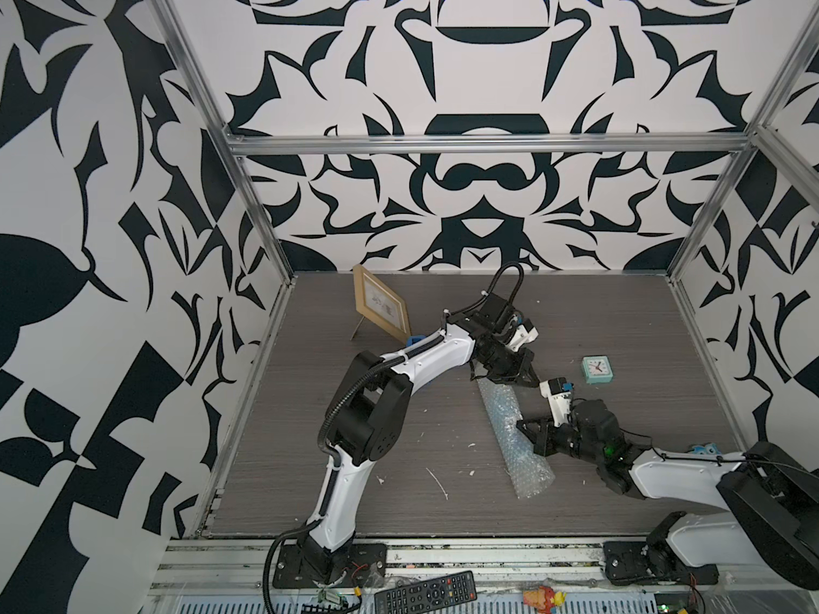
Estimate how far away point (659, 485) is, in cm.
60.5
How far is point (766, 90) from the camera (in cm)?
86.6
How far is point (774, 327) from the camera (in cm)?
88.4
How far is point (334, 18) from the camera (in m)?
0.760
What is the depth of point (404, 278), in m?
1.259
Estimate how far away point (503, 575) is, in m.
0.746
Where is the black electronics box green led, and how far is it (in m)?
(677, 613), 0.716 m
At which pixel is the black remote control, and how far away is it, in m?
(424, 595), 0.711 m
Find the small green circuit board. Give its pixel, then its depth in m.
(325, 595), 0.698 m
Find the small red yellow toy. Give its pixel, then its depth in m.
(543, 600), 0.694 m
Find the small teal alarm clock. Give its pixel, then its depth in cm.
(597, 369), 100.2 cm
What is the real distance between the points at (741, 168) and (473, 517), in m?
0.999
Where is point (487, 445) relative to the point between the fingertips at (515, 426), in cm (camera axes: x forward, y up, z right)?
3.2, -5.0, -5.6
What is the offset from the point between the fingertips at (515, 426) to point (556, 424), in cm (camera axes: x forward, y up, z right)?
-8.6, 2.7, 6.6
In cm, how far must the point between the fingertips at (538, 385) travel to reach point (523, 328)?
12.9
